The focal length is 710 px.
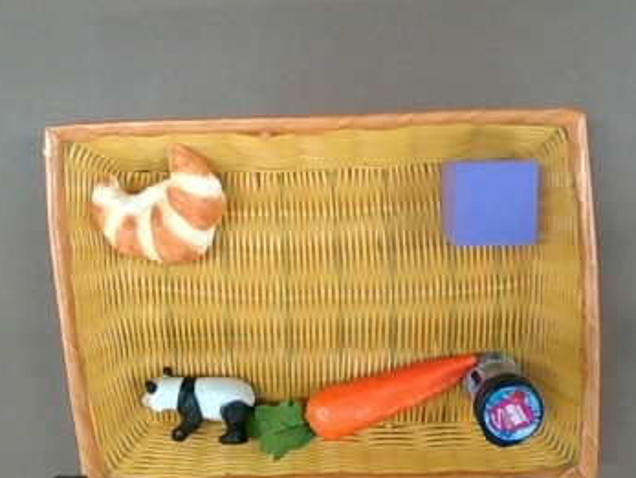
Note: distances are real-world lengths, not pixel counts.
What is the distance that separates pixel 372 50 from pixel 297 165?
0.111m

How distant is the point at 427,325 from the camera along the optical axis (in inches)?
22.83

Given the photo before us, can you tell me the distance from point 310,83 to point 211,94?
80mm

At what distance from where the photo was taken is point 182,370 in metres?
0.595

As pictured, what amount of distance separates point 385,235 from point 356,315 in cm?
7.0

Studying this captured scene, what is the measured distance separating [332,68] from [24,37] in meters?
0.249

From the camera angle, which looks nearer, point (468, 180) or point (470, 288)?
point (468, 180)

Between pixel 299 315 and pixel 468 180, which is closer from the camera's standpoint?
pixel 468 180

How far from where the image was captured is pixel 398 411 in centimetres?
56.7

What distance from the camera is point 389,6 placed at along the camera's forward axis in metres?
0.566

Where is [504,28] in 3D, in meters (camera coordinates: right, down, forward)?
(0.149, -0.168, 0.563)

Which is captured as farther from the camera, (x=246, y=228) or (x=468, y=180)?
(x=246, y=228)

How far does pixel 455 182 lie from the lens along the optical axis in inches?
19.95

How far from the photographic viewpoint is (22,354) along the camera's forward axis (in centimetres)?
60.6

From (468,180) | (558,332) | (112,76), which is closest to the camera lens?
(468,180)

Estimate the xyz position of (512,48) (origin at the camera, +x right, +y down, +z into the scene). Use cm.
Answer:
(15.6, -15.2, 56.4)

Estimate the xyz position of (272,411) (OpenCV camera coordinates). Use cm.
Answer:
(-3.6, 13.8, 56.8)

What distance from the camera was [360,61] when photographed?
1.873ft

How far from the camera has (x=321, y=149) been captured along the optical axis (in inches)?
21.40

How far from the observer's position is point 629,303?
1.896 feet

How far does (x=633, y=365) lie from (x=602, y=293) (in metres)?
0.067

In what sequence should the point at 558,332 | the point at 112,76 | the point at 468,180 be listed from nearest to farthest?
the point at 468,180 < the point at 558,332 < the point at 112,76

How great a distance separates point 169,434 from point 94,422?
0.064m
